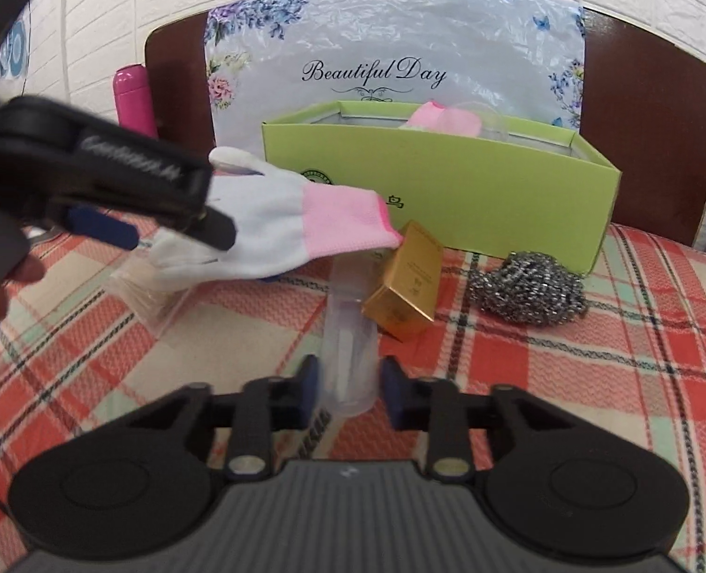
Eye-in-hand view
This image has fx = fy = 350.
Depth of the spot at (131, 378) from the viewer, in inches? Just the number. 6.4
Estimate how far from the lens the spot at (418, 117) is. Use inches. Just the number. 12.5
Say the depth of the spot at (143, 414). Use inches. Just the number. 2.8
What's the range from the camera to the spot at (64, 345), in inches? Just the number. 6.9
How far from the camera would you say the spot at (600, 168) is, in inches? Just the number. 7.1
